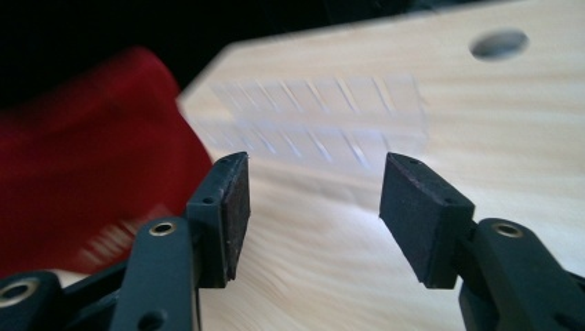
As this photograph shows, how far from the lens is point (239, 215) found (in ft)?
0.290

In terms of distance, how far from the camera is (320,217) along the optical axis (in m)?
0.268

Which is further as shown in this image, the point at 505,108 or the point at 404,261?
the point at 505,108

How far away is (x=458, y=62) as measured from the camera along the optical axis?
0.311 meters

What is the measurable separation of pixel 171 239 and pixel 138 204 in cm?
15.1

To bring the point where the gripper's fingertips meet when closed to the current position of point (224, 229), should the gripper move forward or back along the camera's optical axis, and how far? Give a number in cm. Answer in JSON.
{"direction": "back", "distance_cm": 3.8}

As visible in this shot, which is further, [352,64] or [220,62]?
[220,62]

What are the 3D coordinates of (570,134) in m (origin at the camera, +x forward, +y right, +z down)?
(0.217, 0.203, -0.022)

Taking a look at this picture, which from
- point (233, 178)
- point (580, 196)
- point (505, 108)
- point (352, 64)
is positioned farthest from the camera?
point (352, 64)

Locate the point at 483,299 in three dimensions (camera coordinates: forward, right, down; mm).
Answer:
(65, 42, 29)

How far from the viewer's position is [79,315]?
0.061 meters

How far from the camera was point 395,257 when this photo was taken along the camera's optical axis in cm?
21.8

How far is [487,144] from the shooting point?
0.241 m

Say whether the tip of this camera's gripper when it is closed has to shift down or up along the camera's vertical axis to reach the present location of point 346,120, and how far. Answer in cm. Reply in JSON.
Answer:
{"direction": "up", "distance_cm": 5.6}

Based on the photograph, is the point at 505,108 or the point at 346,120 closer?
the point at 505,108

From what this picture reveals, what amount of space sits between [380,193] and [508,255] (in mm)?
200

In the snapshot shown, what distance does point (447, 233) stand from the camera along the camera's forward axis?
0.073m

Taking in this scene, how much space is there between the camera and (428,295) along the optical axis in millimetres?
195

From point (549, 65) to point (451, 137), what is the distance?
0.108m

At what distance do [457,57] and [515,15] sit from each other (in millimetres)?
77

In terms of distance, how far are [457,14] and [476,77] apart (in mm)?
122

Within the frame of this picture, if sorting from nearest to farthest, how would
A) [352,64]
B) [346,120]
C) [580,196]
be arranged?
[580,196] → [346,120] → [352,64]

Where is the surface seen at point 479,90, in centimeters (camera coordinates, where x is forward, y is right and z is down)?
(27.8, 17.5, -7.0)

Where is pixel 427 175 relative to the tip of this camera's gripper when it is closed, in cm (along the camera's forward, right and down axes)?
(-2.7, 3.0, -0.4)

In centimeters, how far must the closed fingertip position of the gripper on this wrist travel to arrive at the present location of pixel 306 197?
17.7

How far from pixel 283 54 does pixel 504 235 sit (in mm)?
472

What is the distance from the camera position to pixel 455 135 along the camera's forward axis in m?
0.259
